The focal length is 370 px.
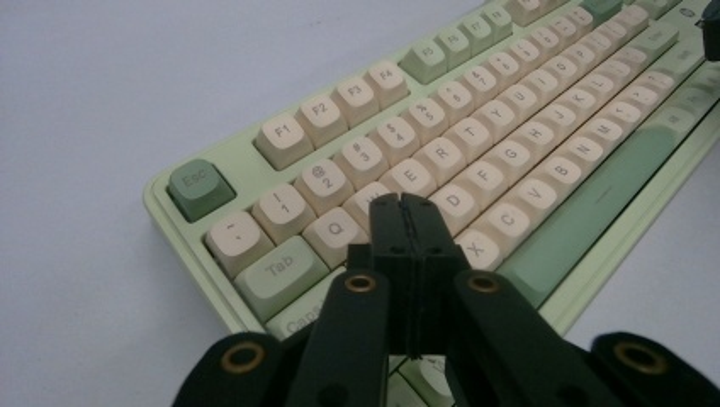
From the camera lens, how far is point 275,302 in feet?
0.387

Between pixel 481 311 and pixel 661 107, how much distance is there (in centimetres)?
19.6

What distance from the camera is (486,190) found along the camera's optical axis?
0.145 m

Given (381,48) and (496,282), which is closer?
(496,282)

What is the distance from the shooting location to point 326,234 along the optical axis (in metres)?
0.130

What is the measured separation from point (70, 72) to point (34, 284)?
14.1cm

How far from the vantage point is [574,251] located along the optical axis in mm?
135

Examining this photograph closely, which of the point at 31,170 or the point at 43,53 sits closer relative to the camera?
the point at 31,170

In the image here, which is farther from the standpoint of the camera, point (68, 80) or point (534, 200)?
point (68, 80)

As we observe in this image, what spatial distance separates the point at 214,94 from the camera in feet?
0.703

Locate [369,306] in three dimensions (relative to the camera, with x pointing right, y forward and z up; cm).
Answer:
(0.2, 6.3, -1.7)

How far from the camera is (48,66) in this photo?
223 mm

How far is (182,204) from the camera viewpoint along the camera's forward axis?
0.433 feet

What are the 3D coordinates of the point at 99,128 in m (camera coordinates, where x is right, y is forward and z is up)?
(-0.140, 0.196, 0.041)

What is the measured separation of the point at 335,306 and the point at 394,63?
15.4 cm

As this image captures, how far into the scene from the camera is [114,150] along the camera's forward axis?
7.41 inches

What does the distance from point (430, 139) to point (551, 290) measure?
0.076 metres

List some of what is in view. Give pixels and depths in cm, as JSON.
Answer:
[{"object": "keyboard", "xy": [510, 144], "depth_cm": 15.9}]
